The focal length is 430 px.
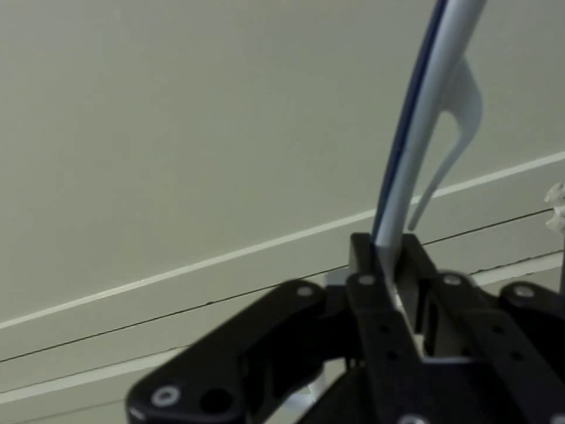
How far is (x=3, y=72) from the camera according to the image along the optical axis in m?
0.302

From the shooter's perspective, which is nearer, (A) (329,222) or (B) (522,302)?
(B) (522,302)

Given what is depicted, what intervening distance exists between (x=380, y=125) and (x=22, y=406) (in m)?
0.505

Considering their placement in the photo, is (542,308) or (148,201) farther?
(148,201)

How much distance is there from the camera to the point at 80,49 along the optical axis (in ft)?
0.940

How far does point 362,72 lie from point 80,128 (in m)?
0.202

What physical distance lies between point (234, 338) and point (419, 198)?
0.254 meters

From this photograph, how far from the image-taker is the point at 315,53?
0.885ft

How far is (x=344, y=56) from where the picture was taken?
269 mm

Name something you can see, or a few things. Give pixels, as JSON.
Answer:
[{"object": "coat hanger", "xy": [427, 118]}]

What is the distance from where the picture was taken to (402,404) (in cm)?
7.1

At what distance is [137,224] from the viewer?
1.173ft

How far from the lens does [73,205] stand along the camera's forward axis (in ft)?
1.162

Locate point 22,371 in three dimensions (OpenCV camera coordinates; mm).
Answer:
(-278, 172, 478)

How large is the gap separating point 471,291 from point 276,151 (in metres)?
0.209

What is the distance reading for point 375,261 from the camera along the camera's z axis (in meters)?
0.141

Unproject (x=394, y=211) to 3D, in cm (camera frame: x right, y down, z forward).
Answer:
(3.8, 0.0, 14.5)

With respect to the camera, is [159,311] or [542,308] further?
[159,311]
